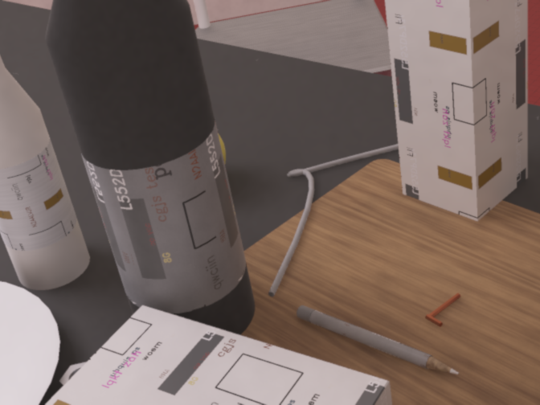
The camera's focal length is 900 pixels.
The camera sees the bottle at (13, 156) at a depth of 64.9 centimeters.
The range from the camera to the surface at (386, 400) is 50.9 centimeters.
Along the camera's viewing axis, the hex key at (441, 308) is 62.1 centimeters out.
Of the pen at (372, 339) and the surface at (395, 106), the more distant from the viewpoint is the surface at (395, 106).
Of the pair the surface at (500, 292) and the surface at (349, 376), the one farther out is the surface at (500, 292).
